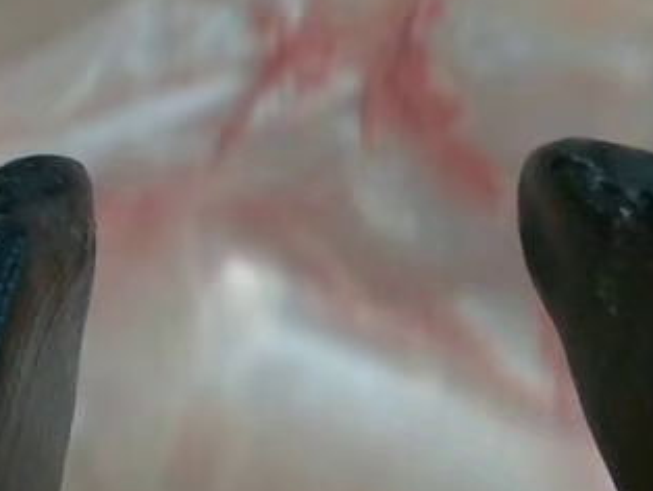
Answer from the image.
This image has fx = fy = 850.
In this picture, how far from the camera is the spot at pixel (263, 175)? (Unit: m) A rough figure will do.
0.24 m
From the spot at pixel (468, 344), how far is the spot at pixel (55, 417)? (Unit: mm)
112 mm
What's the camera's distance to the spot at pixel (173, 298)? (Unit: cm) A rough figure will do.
20 cm
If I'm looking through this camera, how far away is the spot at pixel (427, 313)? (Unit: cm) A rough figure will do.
18 cm
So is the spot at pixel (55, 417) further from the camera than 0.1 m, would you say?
no
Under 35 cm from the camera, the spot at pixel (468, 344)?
yes
